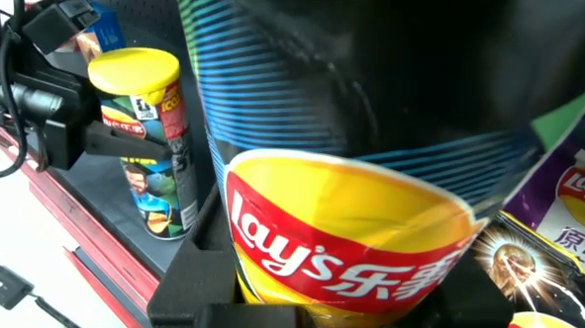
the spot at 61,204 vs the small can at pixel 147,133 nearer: the small can at pixel 147,133
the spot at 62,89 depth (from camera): 0.270 m
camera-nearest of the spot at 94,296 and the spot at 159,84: the spot at 159,84
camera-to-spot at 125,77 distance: 0.255 m
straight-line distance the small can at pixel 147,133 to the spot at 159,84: 0.049 m
